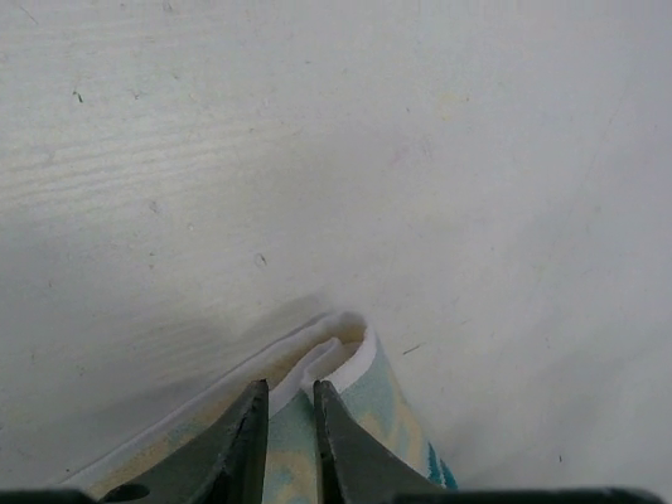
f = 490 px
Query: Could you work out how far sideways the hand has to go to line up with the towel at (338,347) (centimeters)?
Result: For the towel: 1.6 cm to the right.
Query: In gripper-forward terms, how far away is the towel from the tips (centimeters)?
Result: Around 3.5 cm to go.
